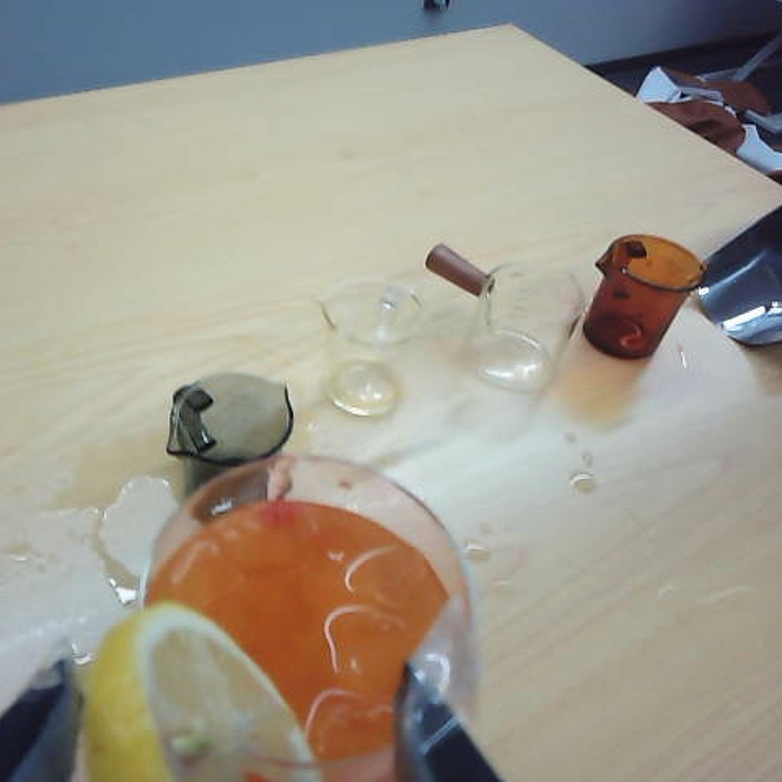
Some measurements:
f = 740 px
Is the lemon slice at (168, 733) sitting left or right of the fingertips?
left
